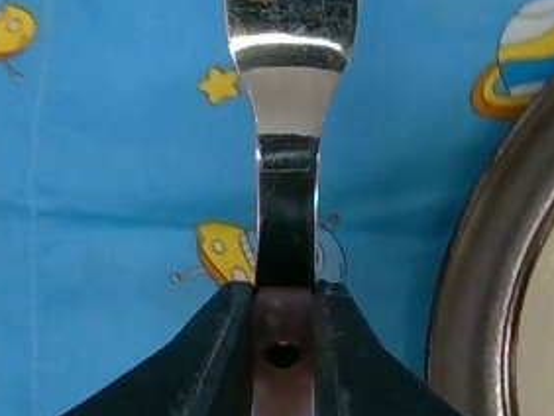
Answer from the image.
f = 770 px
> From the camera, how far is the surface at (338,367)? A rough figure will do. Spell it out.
Ninety-eight millimetres.
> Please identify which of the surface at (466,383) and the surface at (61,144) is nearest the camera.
The surface at (466,383).
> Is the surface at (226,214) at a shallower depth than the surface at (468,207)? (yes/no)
No.
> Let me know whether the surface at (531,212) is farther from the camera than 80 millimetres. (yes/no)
Yes.
